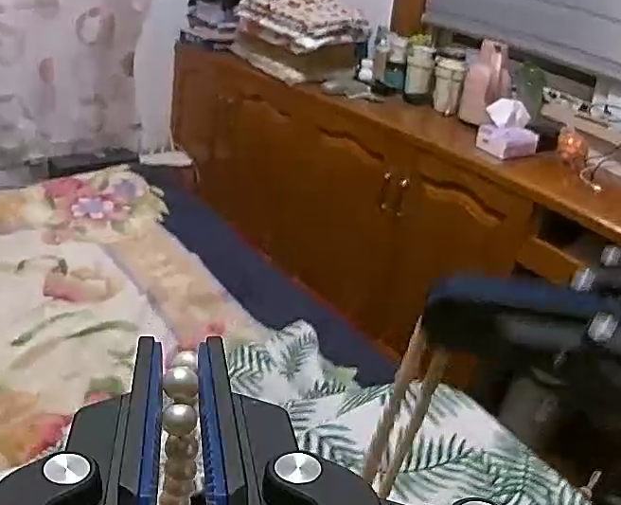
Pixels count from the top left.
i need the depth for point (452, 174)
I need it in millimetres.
~1410 mm.

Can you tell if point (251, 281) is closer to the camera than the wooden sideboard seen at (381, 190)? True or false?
True.

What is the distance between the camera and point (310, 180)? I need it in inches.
~70 in.

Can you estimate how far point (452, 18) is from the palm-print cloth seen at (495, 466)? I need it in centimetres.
~167 cm.

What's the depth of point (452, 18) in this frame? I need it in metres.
~1.81 m.

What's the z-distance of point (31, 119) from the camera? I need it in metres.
~1.84 m.

